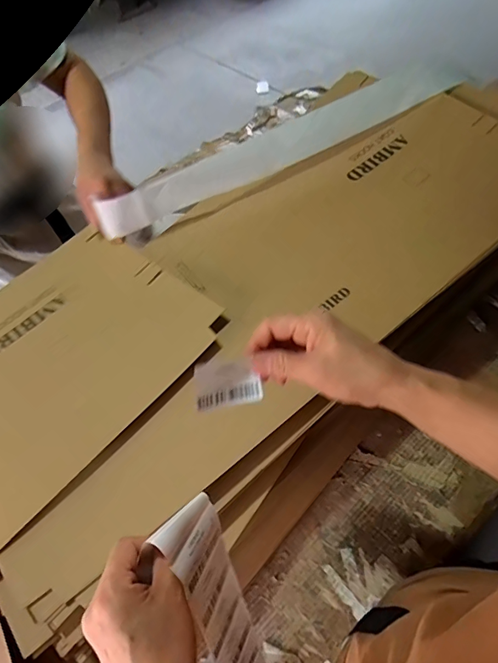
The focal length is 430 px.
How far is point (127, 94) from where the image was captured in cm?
211.9

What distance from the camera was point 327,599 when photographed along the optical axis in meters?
0.568

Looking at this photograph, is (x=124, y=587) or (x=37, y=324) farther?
(x=37, y=324)

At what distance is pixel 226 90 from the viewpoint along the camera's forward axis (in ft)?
6.714

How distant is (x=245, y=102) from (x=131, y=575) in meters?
2.141

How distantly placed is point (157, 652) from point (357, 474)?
43.1 cm

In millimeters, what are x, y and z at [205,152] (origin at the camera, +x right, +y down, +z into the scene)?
(-104, -428, 1023)

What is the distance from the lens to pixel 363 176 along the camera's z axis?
0.667 meters

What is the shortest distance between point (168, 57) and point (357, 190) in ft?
6.537

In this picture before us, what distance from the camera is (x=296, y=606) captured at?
1.857 ft

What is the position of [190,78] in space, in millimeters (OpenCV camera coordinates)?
(-288, -1235, 2089)

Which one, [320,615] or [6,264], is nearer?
[320,615]

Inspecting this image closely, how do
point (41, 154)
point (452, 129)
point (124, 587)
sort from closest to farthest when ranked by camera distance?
point (124, 587)
point (452, 129)
point (41, 154)

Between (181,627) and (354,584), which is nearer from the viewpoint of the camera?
(181,627)

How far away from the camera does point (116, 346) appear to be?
0.569 m

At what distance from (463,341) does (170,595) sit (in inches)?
26.57

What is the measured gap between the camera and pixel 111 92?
2134mm

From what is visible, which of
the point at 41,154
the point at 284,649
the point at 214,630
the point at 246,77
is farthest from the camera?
the point at 246,77

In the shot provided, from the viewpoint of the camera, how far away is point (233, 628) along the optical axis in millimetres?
384

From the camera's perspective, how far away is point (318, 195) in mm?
649

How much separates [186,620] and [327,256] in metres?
0.509

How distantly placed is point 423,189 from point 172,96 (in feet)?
5.848

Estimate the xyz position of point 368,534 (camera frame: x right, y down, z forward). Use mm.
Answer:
(169, 286, 603)
